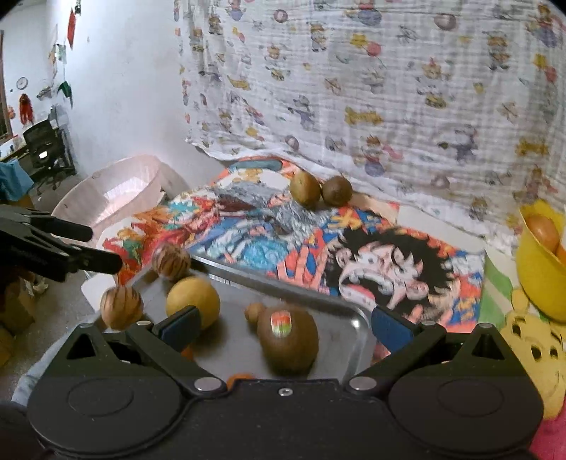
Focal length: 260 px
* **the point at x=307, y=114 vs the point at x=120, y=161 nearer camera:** the point at x=307, y=114
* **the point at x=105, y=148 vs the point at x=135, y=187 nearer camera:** the point at x=135, y=187
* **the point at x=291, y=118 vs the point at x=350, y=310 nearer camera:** the point at x=350, y=310
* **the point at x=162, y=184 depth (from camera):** 111.5 centimeters
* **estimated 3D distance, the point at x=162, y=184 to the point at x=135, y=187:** 14.9 centimeters
